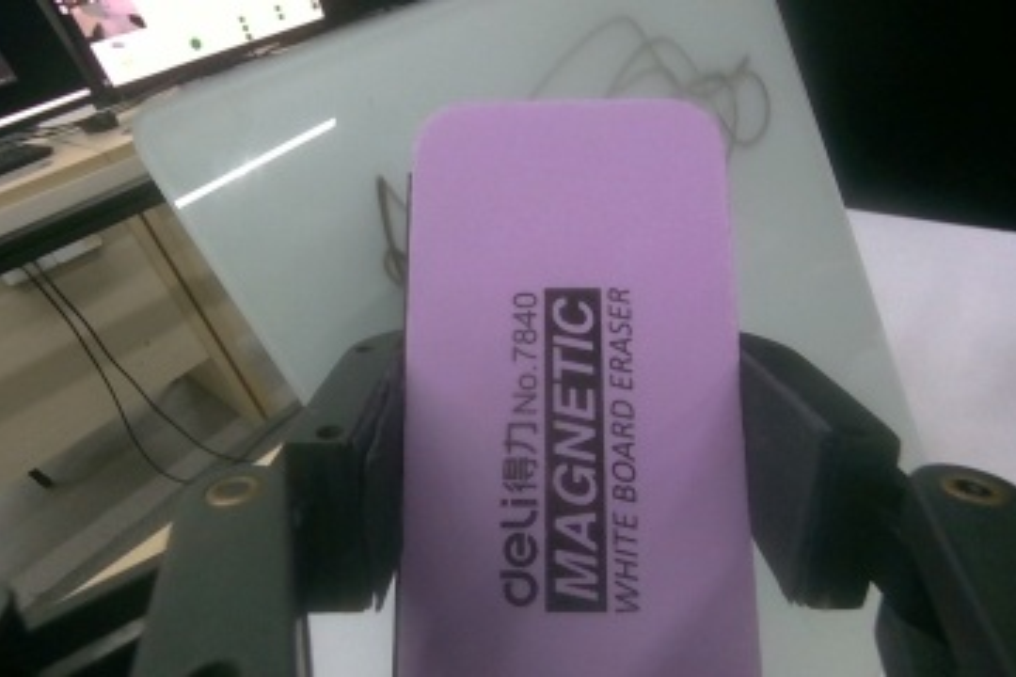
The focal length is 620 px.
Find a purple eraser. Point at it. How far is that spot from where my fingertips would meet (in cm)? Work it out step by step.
Where the fingertips would meet: at (557, 379), depth ≈ 11.4 cm
Purple eraser: at (577, 557), depth ≈ 8.5 cm
Ahead = object depth − fingertip depth = 8.5 − 11.4 = -2.9 cm
Right of the fingertips ≈ 0.0 cm
Down from the fingertips ≈ 2.3 cm
Distance = √(ahead² + right² + down²) = √((-2.9)² + 0.0² + 2.3²) = 3.7 cm
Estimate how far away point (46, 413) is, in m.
1.264
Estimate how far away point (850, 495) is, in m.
0.071
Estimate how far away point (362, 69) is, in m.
0.141
